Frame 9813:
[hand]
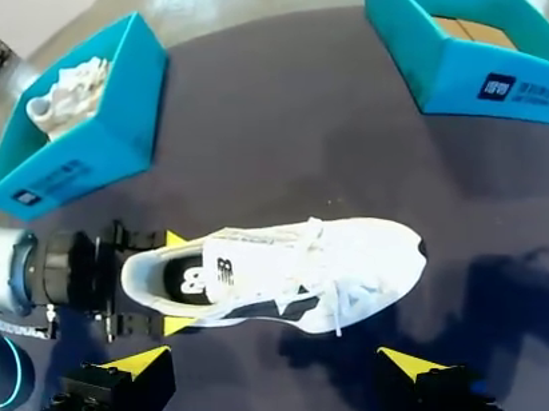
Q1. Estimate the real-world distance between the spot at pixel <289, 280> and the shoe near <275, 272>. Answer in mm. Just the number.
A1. 13

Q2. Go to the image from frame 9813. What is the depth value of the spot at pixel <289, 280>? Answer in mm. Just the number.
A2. 220

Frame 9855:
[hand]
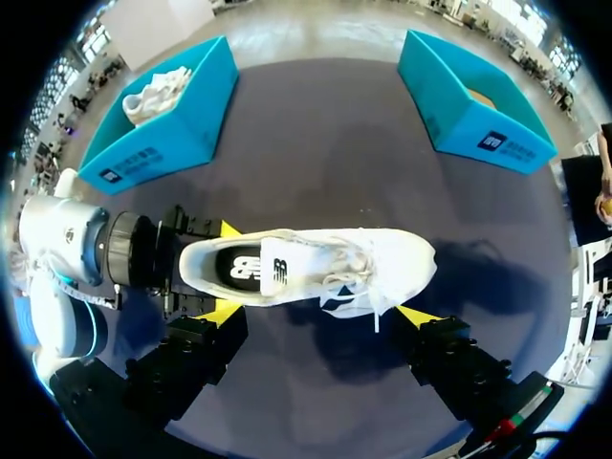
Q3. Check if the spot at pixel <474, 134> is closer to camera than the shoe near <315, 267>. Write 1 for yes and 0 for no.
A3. 0

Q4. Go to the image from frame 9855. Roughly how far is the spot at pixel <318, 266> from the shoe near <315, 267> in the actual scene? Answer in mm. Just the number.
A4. 3

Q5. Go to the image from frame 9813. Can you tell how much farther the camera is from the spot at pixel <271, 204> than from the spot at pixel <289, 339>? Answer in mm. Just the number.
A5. 63

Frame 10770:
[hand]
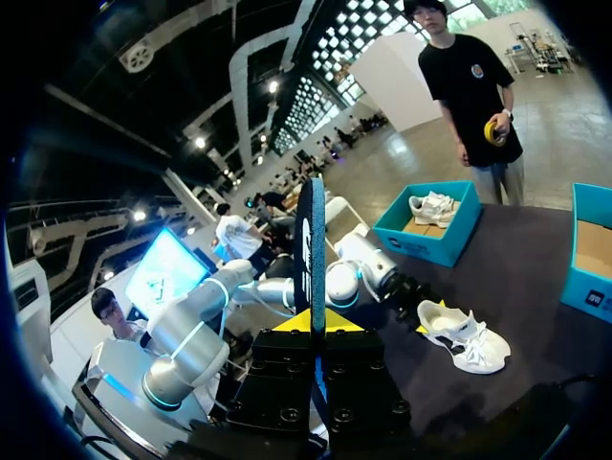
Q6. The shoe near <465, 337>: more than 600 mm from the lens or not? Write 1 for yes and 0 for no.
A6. 0

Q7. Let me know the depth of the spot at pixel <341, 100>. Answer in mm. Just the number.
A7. 6447

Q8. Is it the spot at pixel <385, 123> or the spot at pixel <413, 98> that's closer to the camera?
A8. spot at pixel <413, 98>

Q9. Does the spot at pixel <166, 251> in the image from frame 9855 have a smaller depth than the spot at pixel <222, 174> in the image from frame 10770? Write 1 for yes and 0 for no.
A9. 1

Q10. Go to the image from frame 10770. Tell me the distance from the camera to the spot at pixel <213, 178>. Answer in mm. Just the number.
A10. 6904

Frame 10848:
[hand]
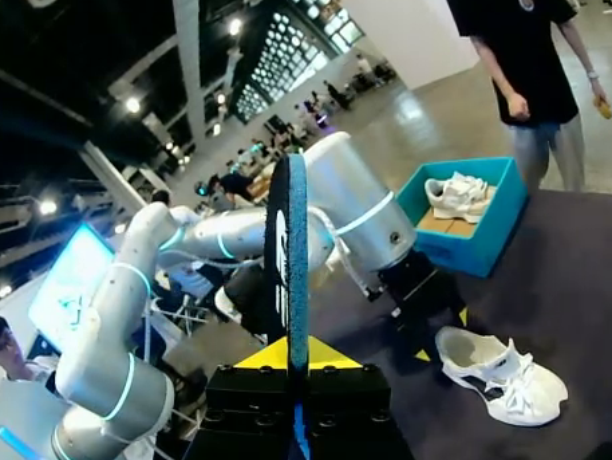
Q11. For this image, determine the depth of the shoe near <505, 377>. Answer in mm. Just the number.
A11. 303

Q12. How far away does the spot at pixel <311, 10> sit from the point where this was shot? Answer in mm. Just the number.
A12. 5871

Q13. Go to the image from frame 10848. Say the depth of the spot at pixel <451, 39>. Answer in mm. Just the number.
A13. 3924

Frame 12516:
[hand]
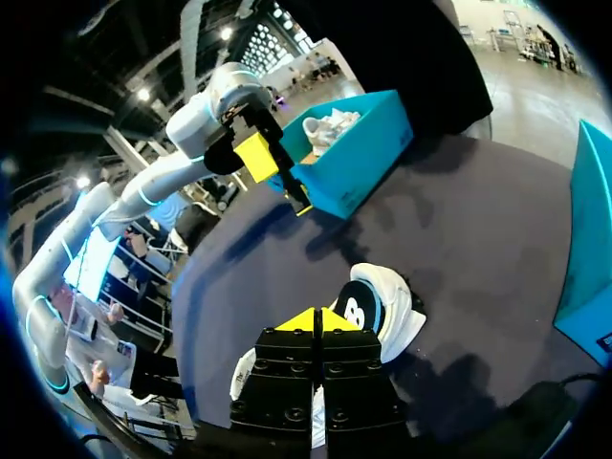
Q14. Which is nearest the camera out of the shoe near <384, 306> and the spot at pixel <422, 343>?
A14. shoe near <384, 306>

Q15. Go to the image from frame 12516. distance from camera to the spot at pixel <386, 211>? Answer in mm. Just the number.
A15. 356

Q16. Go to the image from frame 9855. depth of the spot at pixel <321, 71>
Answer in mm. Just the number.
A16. 362

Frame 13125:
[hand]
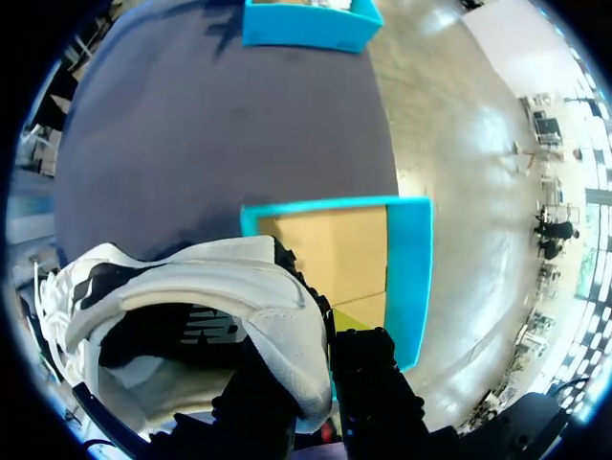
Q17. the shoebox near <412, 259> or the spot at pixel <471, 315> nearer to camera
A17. shoebox near <412, 259>

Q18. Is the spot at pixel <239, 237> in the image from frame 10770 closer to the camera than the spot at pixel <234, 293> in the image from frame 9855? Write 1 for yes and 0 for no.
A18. 0

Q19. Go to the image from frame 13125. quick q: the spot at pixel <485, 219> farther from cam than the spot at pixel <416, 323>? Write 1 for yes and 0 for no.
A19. 1

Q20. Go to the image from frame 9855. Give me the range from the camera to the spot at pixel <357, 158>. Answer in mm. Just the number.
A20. 303

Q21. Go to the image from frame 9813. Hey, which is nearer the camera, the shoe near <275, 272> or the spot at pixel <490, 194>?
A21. shoe near <275, 272>

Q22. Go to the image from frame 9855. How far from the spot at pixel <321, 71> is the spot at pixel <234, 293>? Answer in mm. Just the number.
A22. 491

